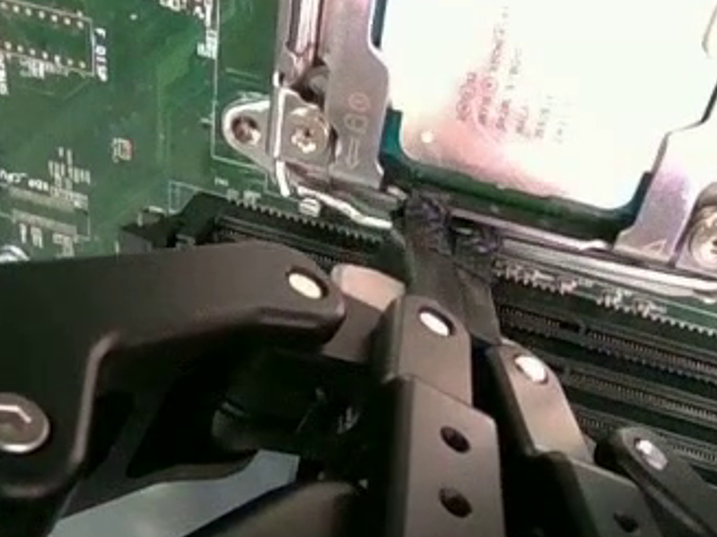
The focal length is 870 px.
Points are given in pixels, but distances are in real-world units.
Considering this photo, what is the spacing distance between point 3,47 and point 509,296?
0.104 m

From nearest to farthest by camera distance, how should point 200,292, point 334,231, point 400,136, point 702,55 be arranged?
point 200,292
point 702,55
point 400,136
point 334,231

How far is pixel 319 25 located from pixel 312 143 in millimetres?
21

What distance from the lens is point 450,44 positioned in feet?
0.430

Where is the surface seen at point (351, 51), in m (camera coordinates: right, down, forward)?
(-0.001, -0.034, 0.137)

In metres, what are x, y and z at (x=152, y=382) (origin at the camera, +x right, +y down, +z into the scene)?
(-0.022, 0.012, 0.094)

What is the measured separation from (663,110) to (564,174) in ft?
0.057

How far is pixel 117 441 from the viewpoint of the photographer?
0.308 ft

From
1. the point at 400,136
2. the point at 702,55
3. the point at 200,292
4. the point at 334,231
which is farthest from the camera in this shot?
the point at 334,231

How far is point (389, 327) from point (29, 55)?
0.306 feet

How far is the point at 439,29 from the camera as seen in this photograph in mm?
130

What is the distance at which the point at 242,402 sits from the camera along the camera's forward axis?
0.351ft

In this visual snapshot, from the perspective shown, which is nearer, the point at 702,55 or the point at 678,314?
the point at 702,55

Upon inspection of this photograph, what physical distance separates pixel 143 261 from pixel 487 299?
0.204 feet

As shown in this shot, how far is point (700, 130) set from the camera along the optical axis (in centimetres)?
12.8

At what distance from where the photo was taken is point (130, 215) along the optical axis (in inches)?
6.94

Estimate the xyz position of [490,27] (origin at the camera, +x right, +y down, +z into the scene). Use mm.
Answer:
(19, -35, 128)

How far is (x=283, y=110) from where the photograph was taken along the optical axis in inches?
5.83

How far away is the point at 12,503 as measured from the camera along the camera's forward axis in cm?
6.6

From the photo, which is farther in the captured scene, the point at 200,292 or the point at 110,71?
the point at 110,71

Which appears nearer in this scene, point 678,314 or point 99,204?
point 678,314

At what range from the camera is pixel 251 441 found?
10.8 centimetres

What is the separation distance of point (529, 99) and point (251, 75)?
49mm
